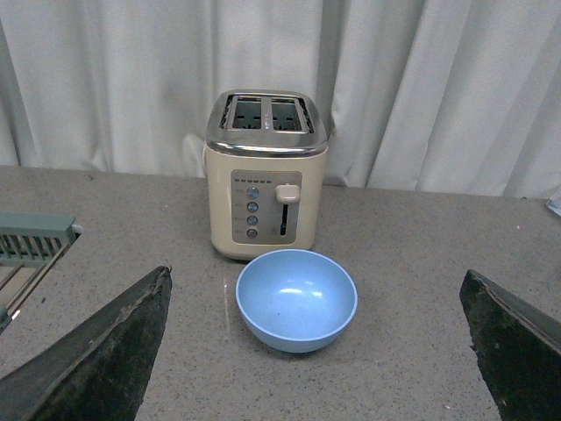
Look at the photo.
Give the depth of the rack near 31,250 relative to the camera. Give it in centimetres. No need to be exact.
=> Roughly 58 centimetres from the viewpoint.
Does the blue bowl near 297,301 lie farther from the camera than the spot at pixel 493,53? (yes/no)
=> no
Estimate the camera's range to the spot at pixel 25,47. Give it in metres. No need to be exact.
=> Looks like 0.57 metres.
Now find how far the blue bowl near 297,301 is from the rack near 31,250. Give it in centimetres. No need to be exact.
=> I'd say 46 centimetres.
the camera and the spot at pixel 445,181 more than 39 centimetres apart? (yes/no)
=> yes
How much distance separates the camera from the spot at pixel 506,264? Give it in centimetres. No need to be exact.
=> It's roughly 55 centimetres from the lens.
